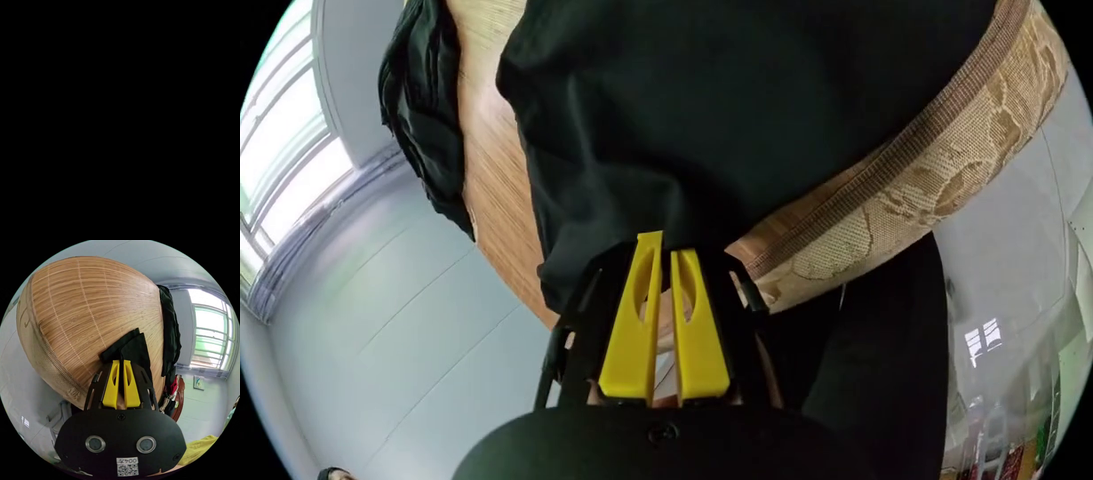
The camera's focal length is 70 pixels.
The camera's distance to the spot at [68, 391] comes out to thirteen centimetres.
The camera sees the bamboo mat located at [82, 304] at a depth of eleven centimetres.
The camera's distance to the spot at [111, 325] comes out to eighteen centimetres.
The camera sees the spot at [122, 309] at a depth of nineteen centimetres.
